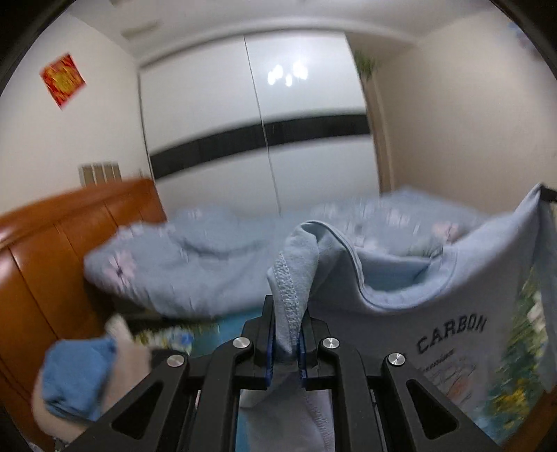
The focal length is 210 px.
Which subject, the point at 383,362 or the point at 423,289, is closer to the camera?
the point at 383,362

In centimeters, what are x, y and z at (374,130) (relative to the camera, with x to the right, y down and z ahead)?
(141.4, -173.9, 271.4)

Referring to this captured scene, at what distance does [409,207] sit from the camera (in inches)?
43.31

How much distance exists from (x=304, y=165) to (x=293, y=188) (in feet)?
0.684

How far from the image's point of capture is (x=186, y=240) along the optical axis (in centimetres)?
93.3

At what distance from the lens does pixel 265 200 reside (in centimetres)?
171.6

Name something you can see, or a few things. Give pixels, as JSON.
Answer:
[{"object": "light blue T-shirt", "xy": [435, 313]}]

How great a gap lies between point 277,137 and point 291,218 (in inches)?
27.06

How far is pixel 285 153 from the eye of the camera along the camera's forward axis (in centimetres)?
160.5

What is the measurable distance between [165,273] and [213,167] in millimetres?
1136

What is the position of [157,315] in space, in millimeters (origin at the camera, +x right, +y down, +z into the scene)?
(-468, 266, 679)

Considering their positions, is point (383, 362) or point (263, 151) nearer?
point (383, 362)

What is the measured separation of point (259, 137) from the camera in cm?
153.7

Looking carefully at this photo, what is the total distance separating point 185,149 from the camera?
1.498 m

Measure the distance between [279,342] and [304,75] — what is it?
6.360ft

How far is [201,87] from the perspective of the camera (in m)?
1.316

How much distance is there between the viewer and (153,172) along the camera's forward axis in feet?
4.988

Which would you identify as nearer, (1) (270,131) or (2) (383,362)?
(2) (383,362)
